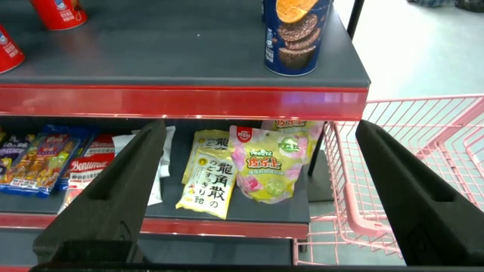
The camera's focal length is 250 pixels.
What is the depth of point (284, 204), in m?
0.627
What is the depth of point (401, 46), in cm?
221.6
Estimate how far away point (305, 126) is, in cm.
62.6
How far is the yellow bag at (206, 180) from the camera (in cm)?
66.1
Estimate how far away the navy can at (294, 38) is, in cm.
26.4
